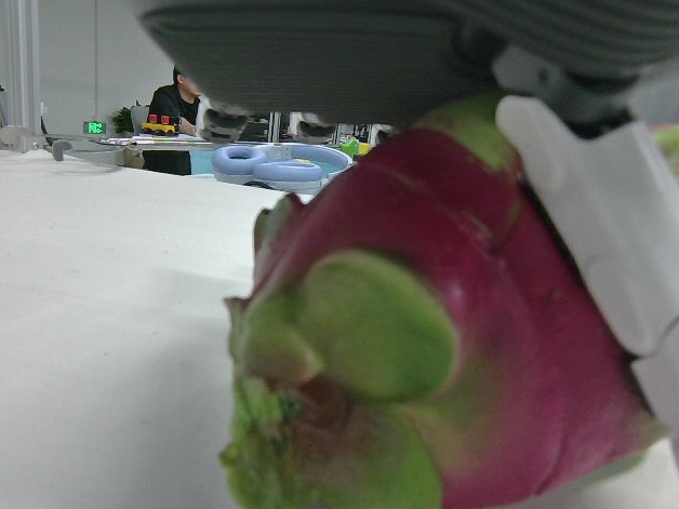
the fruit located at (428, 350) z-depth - 8.6 centimetres
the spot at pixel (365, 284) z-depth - 8.8 centimetres
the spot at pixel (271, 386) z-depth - 9.5 centimetres
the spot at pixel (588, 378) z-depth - 9.1 centimetres
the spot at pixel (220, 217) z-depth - 44.6 centimetres
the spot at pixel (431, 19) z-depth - 7.6 centimetres
